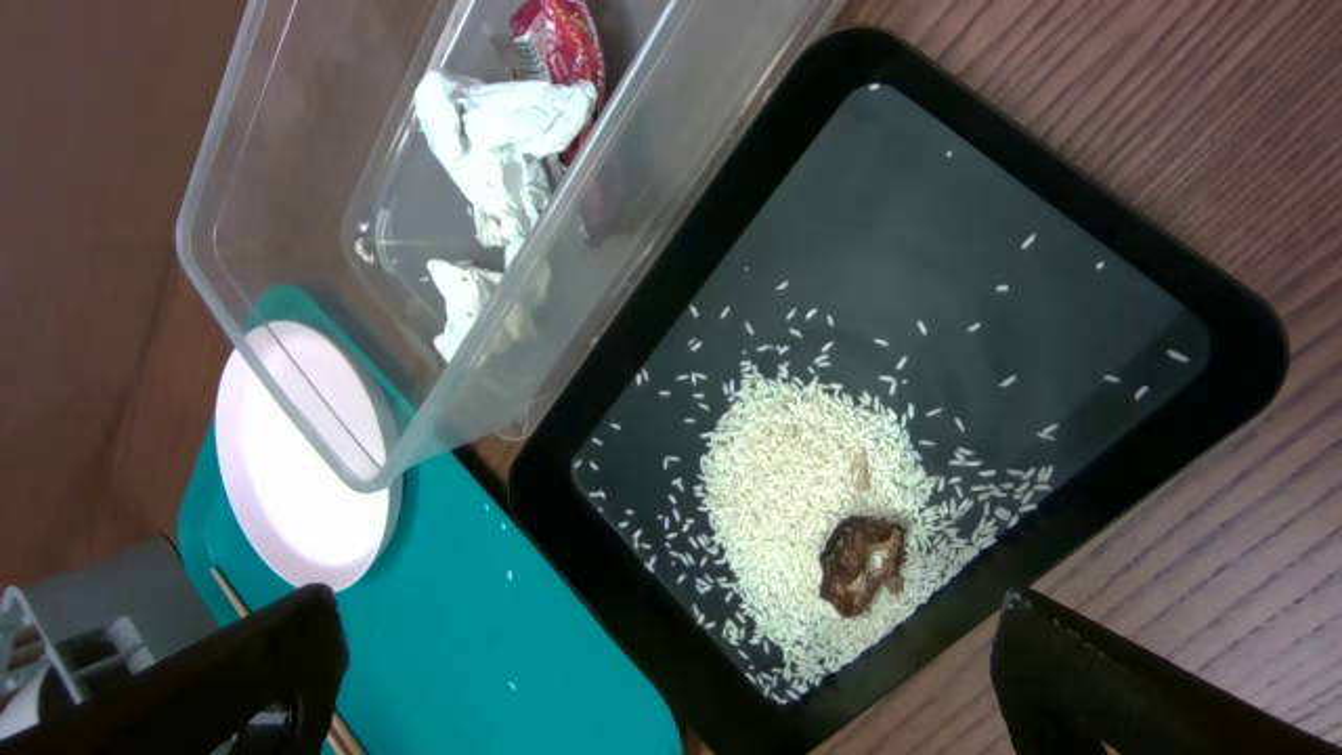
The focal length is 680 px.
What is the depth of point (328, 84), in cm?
34.8
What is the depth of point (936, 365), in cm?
27.7
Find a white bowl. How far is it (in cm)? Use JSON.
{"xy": [319, 525], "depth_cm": 48.5}
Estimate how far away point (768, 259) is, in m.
0.305
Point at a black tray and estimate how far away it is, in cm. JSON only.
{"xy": [860, 82], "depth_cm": 27.5}
